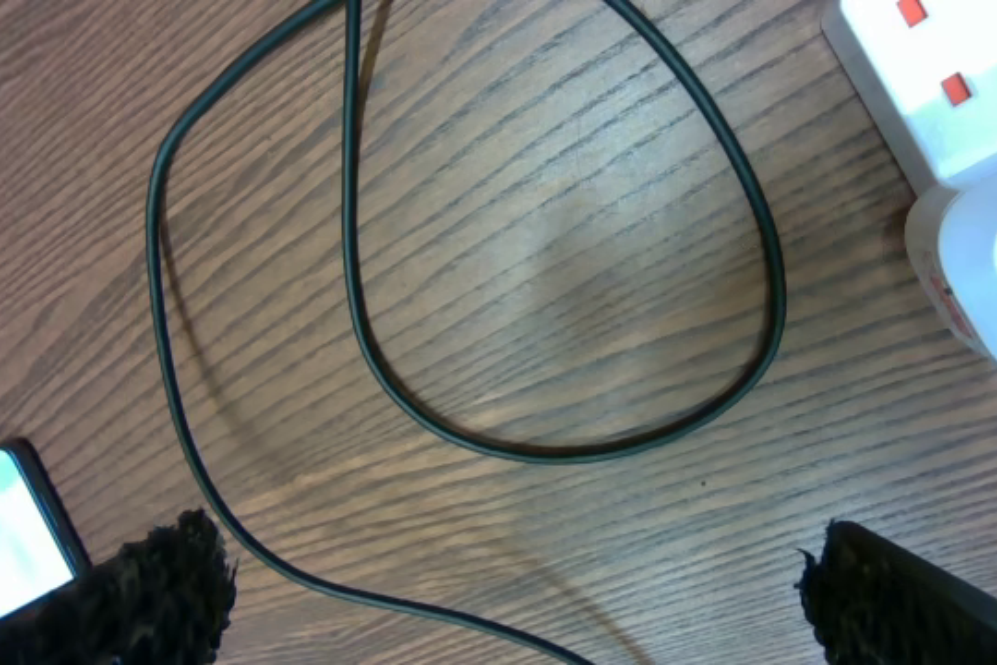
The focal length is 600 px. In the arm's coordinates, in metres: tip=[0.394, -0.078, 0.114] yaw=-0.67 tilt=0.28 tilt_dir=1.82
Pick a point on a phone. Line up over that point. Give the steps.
Phone: pixel (10, 527)
Where the gripper would land: (611, 344)
Error right in the image ≈ -0.298 m
Error up in the image ≈ -0.117 m
Image right, in the arm's axes = (cos(yaw), sin(yaw)) = (cos(-0.67), sin(-0.67)) = (0.784, -0.621)
Image up, in the arm's axes = (-sin(yaw), cos(yaw)) = (0.621, 0.784)
Move = error right × image right + error up × image up = -0.298 × (0.784, -0.621) + (-0.117) × (0.621, 0.784) = (-0.306, 0.093) m
Target = tip + move = (0.394, -0.078) + (-0.306, 0.093) = (0.088, 0.015) m
Distance to move = √((-0.306)² + 0.093²) = 0.320 m
Lined up to begin with (within 0.02 m)? 0.320 ≥ 0.02, so no
